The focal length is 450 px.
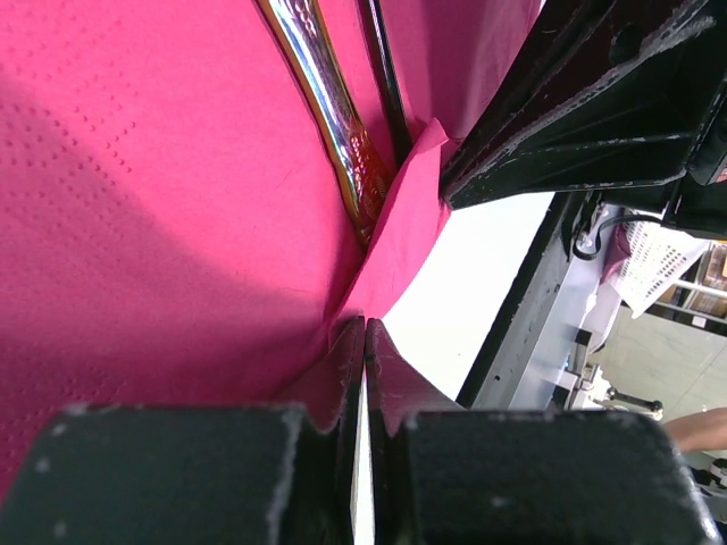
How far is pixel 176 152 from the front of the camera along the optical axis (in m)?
0.082

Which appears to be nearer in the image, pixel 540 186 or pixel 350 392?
pixel 350 392

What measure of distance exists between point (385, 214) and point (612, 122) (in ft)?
0.266

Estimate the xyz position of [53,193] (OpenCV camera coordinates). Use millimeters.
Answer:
(-48, -13, 67)

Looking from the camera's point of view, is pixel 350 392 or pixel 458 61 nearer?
pixel 350 392

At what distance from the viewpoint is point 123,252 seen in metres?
0.079

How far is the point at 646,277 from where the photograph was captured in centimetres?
92.5

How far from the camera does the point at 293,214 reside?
0.368 ft

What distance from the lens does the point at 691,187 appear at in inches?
15.49

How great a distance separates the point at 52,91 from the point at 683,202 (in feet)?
1.559

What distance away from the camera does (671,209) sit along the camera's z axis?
408 millimetres

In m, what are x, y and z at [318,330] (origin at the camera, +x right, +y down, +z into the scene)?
(-0.015, 0.017, 0.136)

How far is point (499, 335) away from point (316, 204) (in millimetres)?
263

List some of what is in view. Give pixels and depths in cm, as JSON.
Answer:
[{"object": "napkin", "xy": [149, 226], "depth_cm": 8.1}, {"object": "shiny utensil", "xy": [328, 108], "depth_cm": 10.9}]

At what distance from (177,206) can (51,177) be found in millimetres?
22

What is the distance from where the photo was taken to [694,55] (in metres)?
0.122

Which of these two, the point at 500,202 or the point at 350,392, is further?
the point at 500,202

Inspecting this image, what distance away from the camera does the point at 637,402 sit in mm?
2345
